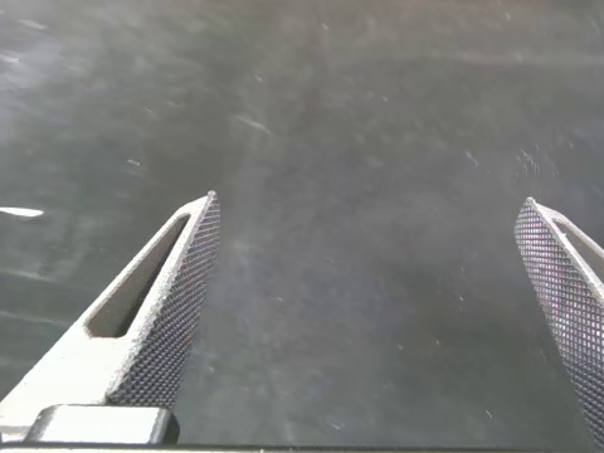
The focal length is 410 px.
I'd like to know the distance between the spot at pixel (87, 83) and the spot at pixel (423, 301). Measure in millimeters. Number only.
292
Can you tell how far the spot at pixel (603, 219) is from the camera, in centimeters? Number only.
23.7
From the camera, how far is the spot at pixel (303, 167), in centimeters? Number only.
27.3
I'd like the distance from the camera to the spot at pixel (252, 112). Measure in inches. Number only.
11.7
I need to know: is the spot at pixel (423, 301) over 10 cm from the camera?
Yep
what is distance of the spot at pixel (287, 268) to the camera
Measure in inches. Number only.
9.6
